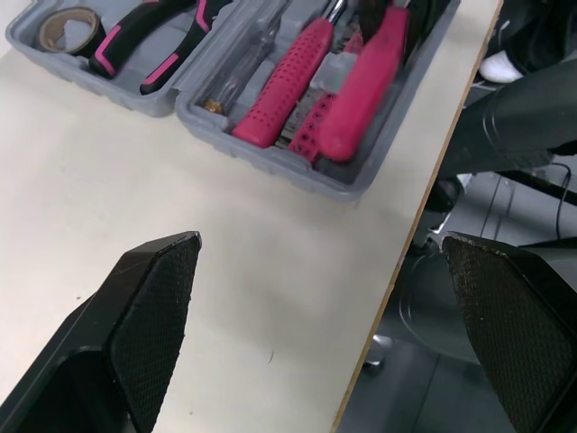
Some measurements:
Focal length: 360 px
How far are the spot at column 514, row 316 and the spot at column 463, row 281 from each other?
A) 2.1 cm B) 5.4 cm C) 3.4 cm
=> A
how far is it the spot at column 112, row 159 to the spot at column 352, row 37
A) 11.5 cm B) 16.6 cm
=> B
Is the spot at column 344, row 378 out past 10 cm from the camera?
A) Yes B) No
=> A
Depth order question: does the spot at column 463, row 281 come after the spot at column 90, row 39 going away from the camera?
A) Yes B) No
=> B
Distance from the spot at column 127, row 304 to the spot at column 344, row 378?
A) 38.0 cm B) 13.6 cm C) 22.7 cm D) 63.6 cm
=> B
am i right that the spot at column 127, row 304 is further from camera than the spot at column 112, row 159
A) No B) Yes
=> A
Please report the distance between the lens and the spot at column 352, row 37.
A) 15.7 cm B) 22.4 cm
=> B
Can you tell how far the spot at column 514, row 316 is from the camera?
A) 20.0 cm B) 10.1 cm C) 7.1 cm D) 14.2 cm
=> C
